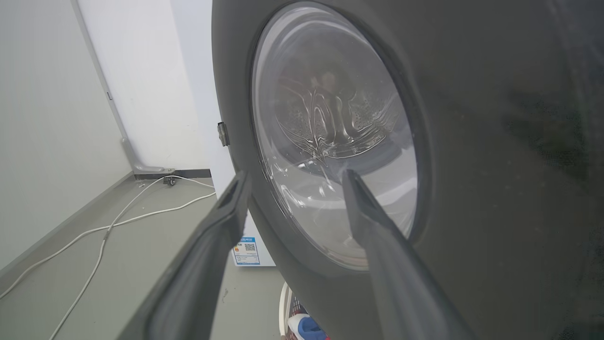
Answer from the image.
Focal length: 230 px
**Compute the depth of the spot at (86, 199) in camera coordinates. I need it in metres. Just the number.**
0.940

**How far into the scene is the spot at (207, 117), counting from the camera in metres? Just the number.**
0.467

**Which is farther out, the spot at (225, 160) or the spot at (74, 270)?**
spot at (74, 270)

